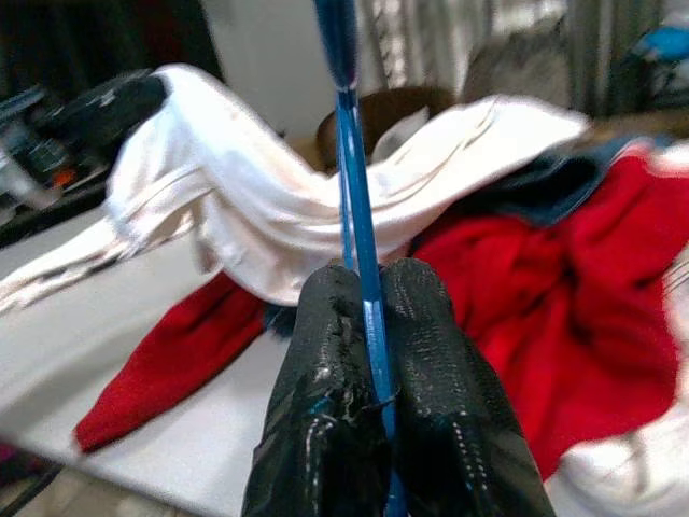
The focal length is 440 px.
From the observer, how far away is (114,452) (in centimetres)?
32.3

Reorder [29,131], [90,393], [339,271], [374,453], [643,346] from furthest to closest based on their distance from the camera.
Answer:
[90,393] → [29,131] → [643,346] → [339,271] → [374,453]

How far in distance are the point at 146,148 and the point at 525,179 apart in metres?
0.266

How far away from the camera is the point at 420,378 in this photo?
0.062m

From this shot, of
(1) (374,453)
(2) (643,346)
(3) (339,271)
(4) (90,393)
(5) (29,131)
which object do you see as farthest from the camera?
(4) (90,393)

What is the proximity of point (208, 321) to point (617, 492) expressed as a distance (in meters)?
0.313

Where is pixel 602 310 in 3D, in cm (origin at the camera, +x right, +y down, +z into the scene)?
(14.4, 3.2, 24.3)

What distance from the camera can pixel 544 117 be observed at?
347mm

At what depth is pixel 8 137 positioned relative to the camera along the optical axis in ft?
0.898

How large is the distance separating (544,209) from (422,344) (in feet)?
0.920

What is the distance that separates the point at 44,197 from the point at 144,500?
0.209 metres

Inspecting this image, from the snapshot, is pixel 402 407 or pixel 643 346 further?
pixel 643 346

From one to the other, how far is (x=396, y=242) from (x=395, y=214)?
21mm

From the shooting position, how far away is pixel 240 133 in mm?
302

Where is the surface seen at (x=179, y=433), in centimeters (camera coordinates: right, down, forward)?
(-12.5, 13.5, 32.7)

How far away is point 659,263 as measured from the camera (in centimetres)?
26.6

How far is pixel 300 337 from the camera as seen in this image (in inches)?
2.73

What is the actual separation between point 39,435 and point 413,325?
0.423 meters

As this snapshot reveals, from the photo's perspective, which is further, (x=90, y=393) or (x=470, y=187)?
(x=90, y=393)

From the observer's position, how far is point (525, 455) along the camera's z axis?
5.8cm

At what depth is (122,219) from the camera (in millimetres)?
291

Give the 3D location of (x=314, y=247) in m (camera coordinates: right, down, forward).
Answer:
(-0.022, -0.005, 0.322)

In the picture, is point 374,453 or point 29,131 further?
point 29,131
